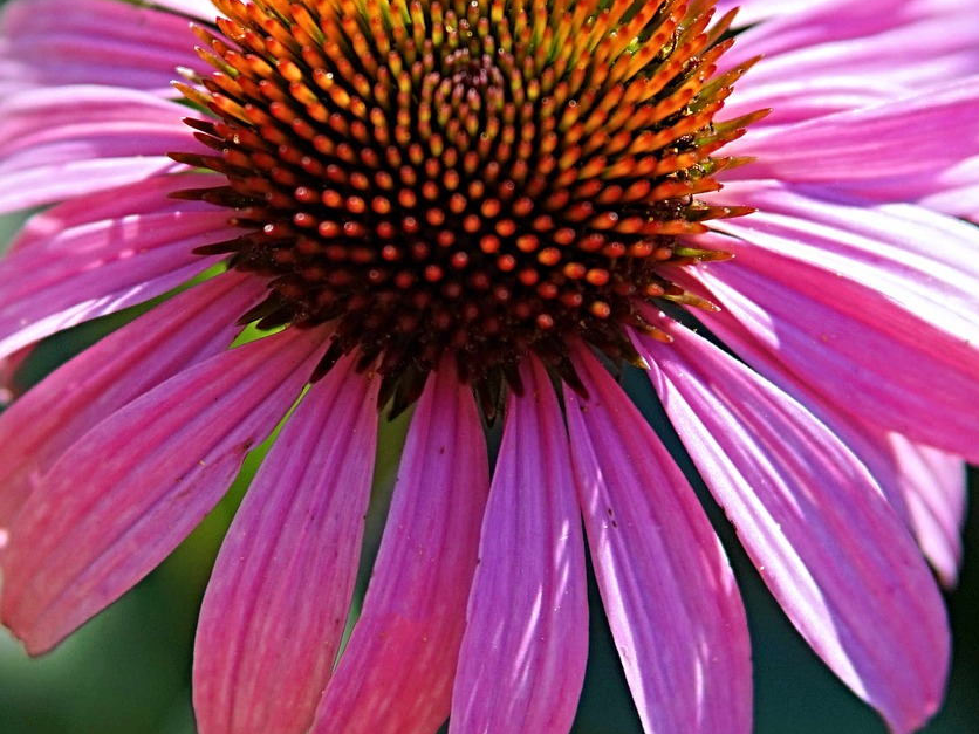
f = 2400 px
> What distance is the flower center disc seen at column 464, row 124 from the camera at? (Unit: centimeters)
15.5 cm
